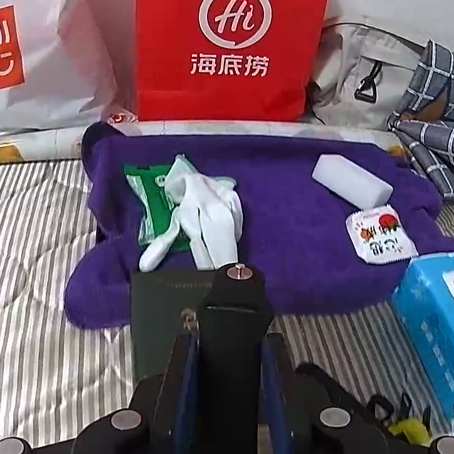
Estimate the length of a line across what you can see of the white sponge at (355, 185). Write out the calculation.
Real span ≈ 8.8 cm
Endpoints: (316, 162), (386, 203)
Apparent span = √((386 − 316)² + (203 − 162)²) = 81 px
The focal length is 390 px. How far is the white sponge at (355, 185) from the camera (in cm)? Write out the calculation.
Depth = focal length × real span / apparent span = 390 × 8.8 / 81 = 42.4 cm
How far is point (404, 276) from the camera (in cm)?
31.2
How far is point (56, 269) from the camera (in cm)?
31.3
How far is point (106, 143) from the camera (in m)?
0.381
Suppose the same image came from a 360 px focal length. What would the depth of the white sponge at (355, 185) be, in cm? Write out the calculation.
Depth = focal length × real span / apparent span = 360 × 8.8 / 81 = 39.1 cm
